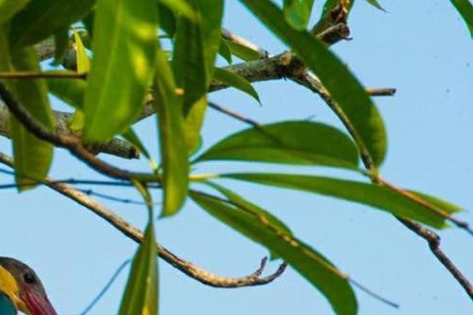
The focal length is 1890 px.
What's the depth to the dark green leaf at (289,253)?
It's 154.9 centimetres away.
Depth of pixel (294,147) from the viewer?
Close to 151.2 centimetres.
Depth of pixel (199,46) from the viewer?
Looks like 154.1 centimetres.
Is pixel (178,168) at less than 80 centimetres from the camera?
no
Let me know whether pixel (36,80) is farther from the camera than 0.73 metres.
yes
